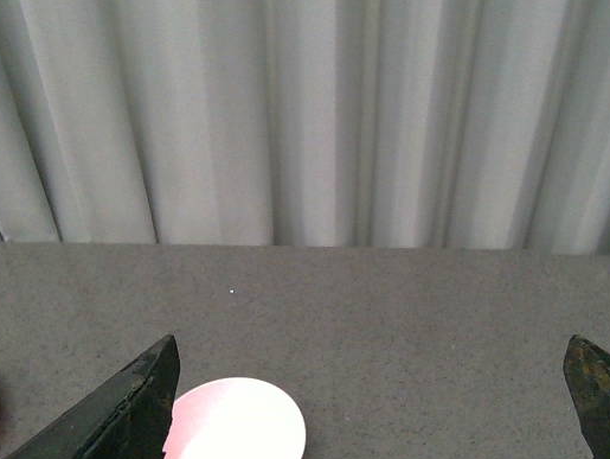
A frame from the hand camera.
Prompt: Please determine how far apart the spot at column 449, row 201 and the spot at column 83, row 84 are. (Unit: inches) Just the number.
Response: 20.6

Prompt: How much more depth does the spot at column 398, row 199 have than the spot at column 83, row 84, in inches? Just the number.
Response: 4.2

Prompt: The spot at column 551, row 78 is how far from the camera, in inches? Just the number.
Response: 23.0

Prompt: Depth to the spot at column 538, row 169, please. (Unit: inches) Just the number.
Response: 26.1

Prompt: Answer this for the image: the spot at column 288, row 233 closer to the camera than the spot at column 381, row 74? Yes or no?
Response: no

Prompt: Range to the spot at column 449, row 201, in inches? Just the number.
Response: 28.1

